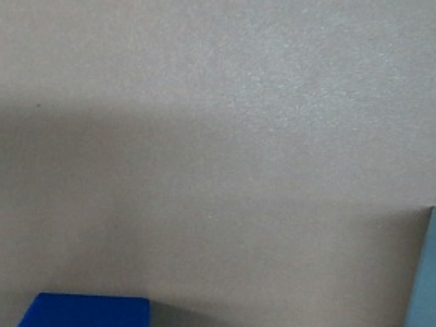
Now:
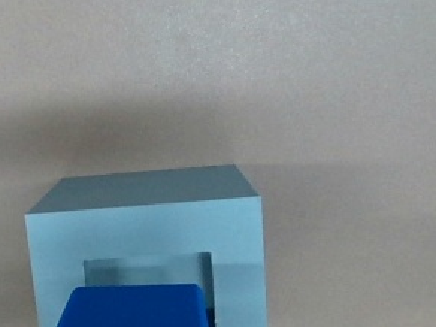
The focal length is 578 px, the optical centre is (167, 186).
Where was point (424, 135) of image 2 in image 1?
out of view
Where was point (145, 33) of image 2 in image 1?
out of view
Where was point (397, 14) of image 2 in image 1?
out of view
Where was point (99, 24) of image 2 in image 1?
out of view
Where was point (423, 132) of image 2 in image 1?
out of view
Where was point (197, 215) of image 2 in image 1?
out of view
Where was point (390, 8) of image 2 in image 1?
out of view
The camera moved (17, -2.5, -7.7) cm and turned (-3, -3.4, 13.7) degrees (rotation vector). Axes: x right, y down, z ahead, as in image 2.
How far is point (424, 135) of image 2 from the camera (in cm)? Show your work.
Same point in image 1: out of view, so can't triangulate
Estimated depth ≈ 29.1 cm
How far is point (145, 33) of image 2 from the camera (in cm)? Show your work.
Same point in image 1: out of view, so can't triangulate
Estimated depth ≈ 28.1 cm
